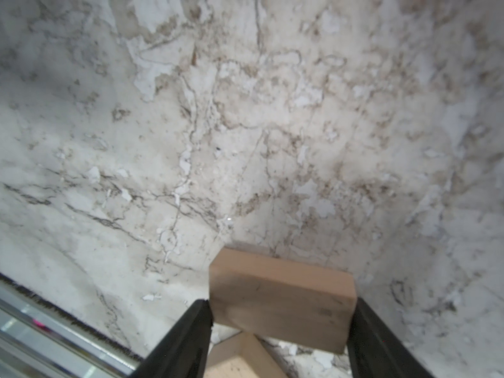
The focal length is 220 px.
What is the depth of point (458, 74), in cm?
6.7
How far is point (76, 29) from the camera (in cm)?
8.6
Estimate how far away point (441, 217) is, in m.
0.079
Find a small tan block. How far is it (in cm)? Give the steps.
Position in the image: (291, 301)
Endpoints: (209, 281), (352, 315)
Size in the image = √((352 − 209)² + (315 − 281)²) = 147 px
True size ≈ 5.7 cm
Depth = focal length × true size / size in the image = 220 × 5.7 / 147 = 8.5 cm
